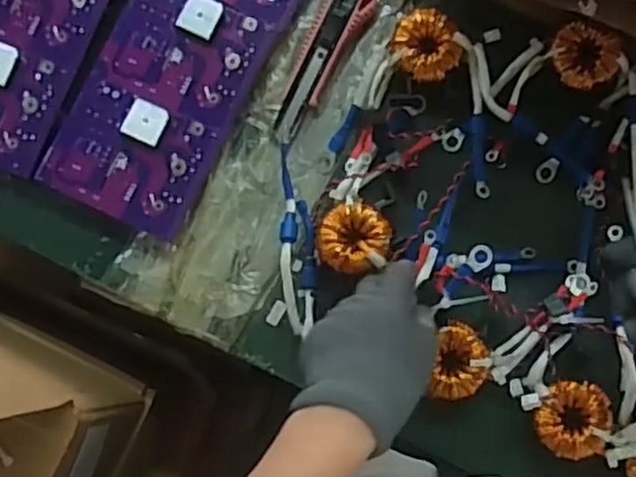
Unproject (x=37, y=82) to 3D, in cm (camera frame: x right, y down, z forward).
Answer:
(-23.5, -13.1, 59.7)

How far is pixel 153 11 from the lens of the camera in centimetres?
58.7

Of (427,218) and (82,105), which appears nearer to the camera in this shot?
(427,218)

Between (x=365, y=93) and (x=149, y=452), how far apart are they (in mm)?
521

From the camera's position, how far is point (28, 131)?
1.951ft

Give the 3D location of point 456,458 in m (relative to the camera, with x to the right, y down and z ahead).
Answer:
(0.109, 0.172, 0.524)

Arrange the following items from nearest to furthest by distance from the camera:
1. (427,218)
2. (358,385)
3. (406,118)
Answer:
(358,385), (427,218), (406,118)

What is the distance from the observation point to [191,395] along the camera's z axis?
854mm

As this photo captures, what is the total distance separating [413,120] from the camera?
58.0 cm

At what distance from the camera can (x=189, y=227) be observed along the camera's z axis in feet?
1.911

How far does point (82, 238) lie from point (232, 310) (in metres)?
0.146

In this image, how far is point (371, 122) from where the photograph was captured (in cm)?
56.8

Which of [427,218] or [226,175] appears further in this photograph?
[226,175]

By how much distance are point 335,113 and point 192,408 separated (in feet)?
1.471

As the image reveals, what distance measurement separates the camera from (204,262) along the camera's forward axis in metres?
0.582

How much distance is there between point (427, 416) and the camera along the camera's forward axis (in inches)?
20.96

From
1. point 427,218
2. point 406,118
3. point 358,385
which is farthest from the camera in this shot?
point 406,118

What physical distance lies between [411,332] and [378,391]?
0.053m

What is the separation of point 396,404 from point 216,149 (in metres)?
0.272

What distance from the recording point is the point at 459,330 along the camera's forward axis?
1.712 feet

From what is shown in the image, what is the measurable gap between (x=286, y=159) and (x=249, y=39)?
10.5 centimetres

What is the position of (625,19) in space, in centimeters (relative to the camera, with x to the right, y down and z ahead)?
(23.6, -16.8, 50.6)
